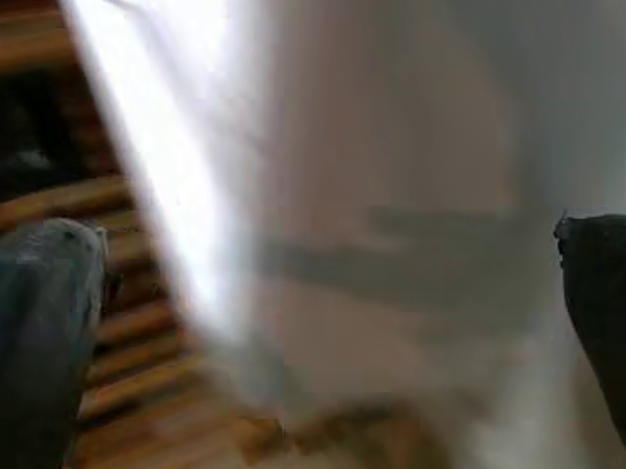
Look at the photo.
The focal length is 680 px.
Is the surface at (32, 383) set back farther from the camera than the surface at (262, 461)? (yes/no)
Answer:
No.
I'd like the distance from the camera to the surface at (85, 236). (Unit: centimeters) Roughly is fine.
Answer:
9 cm.
What depth does the camera see the surface at (601, 332) at, in centimeters? Roughly is fine.
Answer:
9 cm.
What's the distance from my viewpoint to the surface at (54, 408), in centimeters? Roughly is fine.
Answer:
8 cm.
